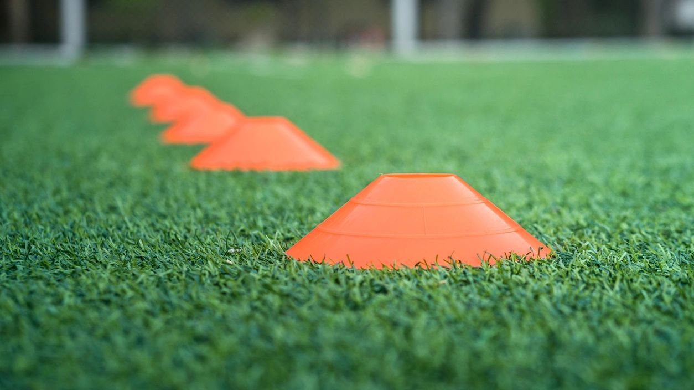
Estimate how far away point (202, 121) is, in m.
3.990
